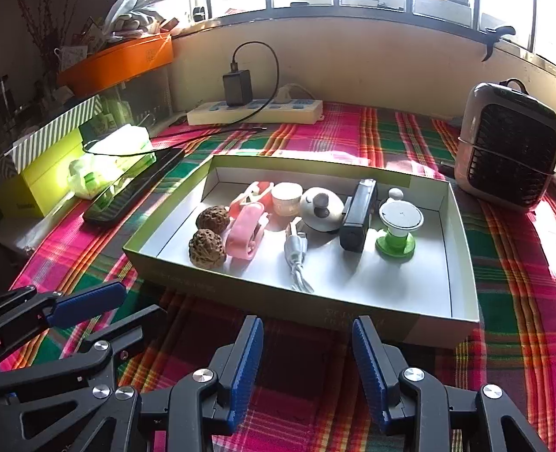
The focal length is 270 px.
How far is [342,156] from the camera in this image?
1.068 ft

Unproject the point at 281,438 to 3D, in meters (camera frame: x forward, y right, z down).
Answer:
(0.111, -0.001, 0.111)

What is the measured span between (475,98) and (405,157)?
5.23 inches

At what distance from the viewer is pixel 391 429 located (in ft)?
0.184

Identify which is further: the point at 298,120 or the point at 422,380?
the point at 298,120

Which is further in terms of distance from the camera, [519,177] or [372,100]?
[372,100]

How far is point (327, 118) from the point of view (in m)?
0.451

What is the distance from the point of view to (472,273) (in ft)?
0.436

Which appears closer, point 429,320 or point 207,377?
point 207,377

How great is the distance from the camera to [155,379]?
0.464 ft

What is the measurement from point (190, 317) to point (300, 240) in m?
0.101

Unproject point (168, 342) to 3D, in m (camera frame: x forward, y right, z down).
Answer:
(0.162, -0.076, 0.077)

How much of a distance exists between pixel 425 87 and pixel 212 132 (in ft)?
1.376

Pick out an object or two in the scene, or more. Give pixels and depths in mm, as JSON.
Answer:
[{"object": "box", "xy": [461, 241], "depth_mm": 161}]

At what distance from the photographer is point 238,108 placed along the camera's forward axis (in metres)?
0.461

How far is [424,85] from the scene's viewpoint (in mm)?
434

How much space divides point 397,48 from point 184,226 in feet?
1.622

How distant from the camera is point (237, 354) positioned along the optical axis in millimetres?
87
